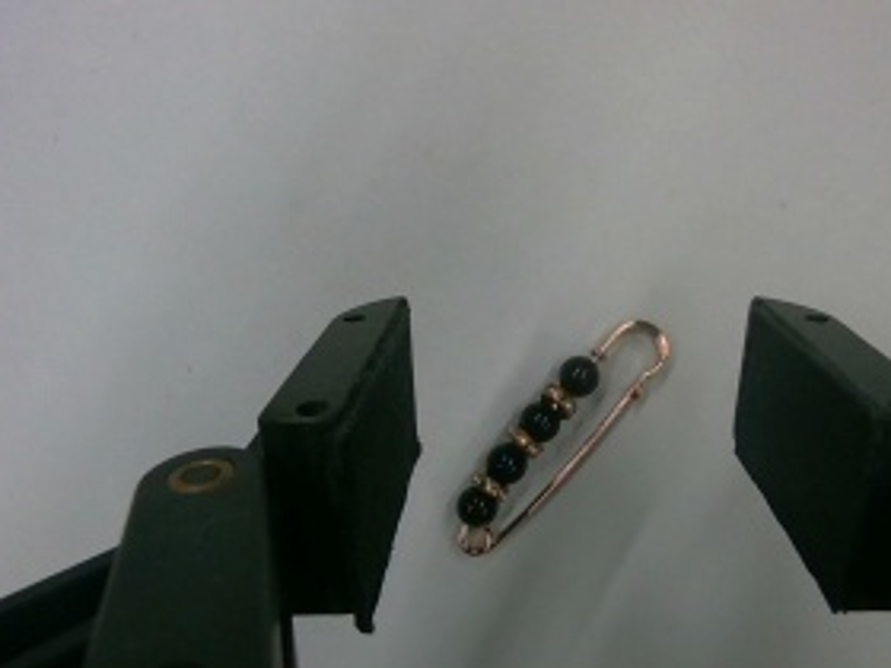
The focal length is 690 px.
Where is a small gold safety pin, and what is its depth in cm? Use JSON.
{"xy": [548, 411], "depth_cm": 12.9}
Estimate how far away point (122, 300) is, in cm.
13.8
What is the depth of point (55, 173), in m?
0.14
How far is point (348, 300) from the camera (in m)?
0.14
